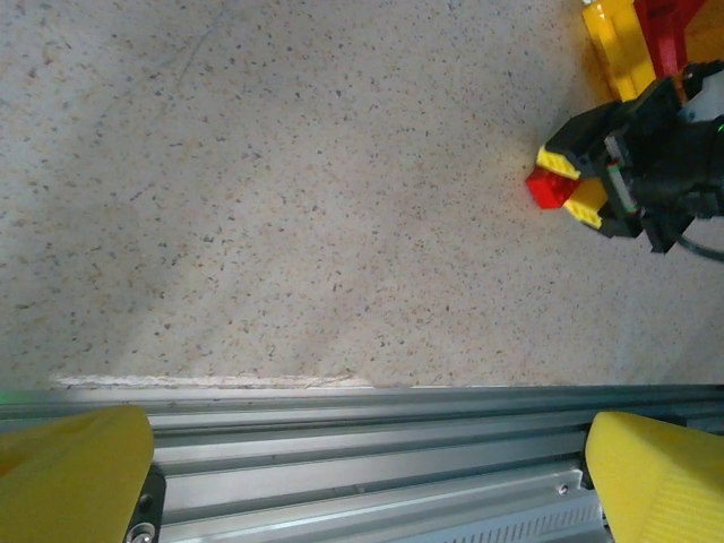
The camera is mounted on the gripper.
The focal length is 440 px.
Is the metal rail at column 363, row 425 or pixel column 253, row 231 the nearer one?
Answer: Pixel column 253, row 231.
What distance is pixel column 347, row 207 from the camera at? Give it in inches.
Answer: Roughly 11.4 inches.
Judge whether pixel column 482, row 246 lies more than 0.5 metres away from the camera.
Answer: No.
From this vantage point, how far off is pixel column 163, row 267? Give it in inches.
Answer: Roughly 9.4 inches.
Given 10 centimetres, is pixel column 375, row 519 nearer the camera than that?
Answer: No.
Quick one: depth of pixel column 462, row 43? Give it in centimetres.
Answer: Roughly 32.1 centimetres.
